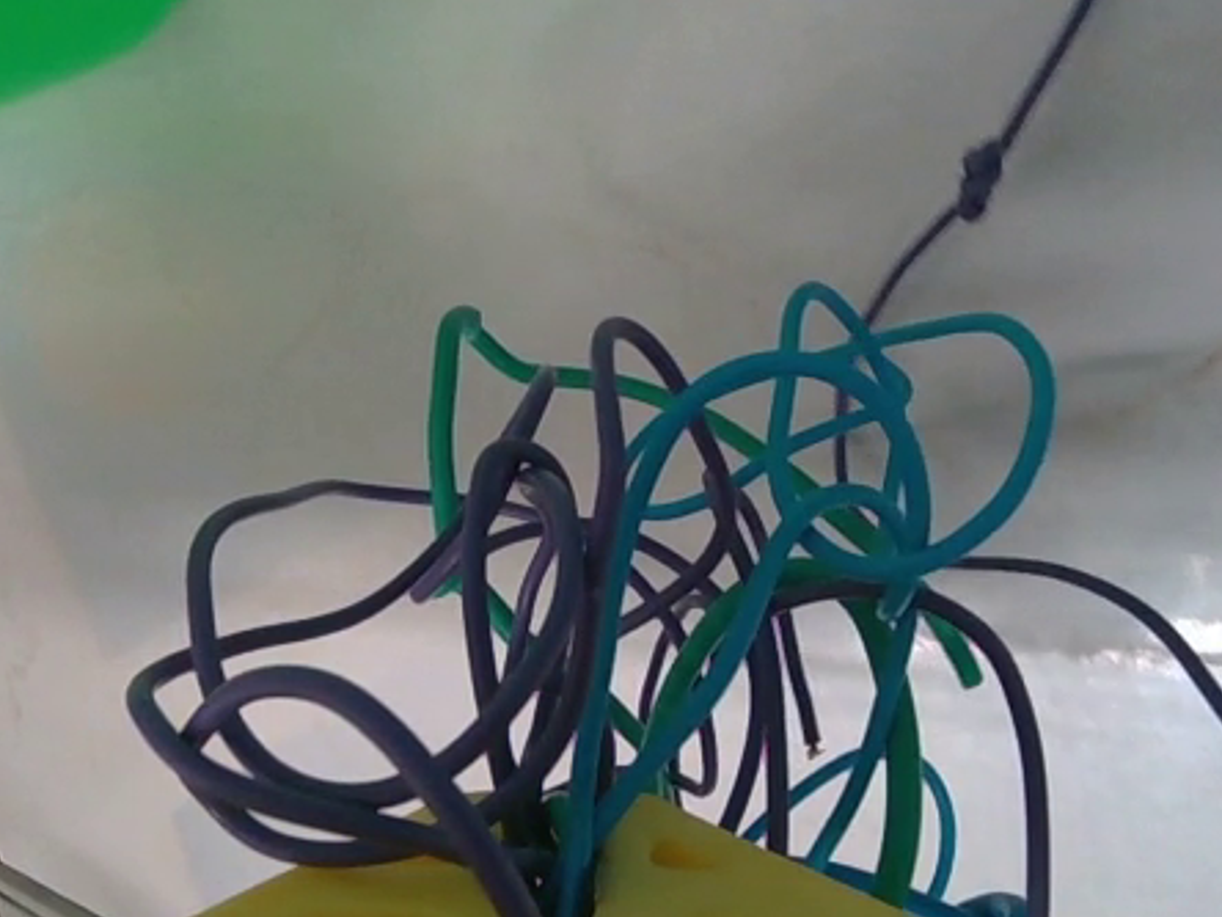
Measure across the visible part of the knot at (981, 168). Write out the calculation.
Physical size ≈ 1.0 cm
Edge pixels: (975, 219), (985, 140)
Size in pixels = √((985 - 975)² + (219 - 140)²) = 80 px
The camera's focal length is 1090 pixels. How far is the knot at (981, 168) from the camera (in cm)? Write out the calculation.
Depth = focal length × physical size / size in pixels = 1090 × 1.0 / 80 = 13.6 cm
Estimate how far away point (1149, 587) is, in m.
0.145
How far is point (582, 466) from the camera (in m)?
0.205
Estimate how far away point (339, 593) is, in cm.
27.9
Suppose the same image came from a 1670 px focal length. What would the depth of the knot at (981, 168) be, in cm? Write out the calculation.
Depth = focal length × physical size / size in pixels = 1670 × 1.0 / 80 = 20.9 cm
